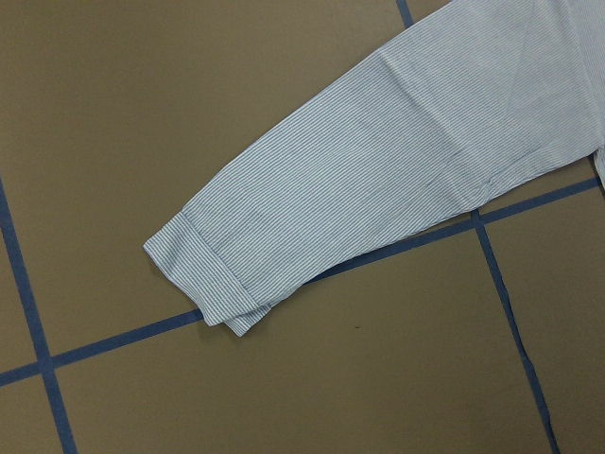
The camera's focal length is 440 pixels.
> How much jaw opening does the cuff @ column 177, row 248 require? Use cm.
Roughly 4.1 centimetres.
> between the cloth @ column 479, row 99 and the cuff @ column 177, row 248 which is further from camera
The cloth is farther.
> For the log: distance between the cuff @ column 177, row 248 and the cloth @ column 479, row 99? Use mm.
Straight line: 325 millimetres.
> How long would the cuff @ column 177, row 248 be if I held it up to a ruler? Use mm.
Roughly 98 millimetres at its longest.
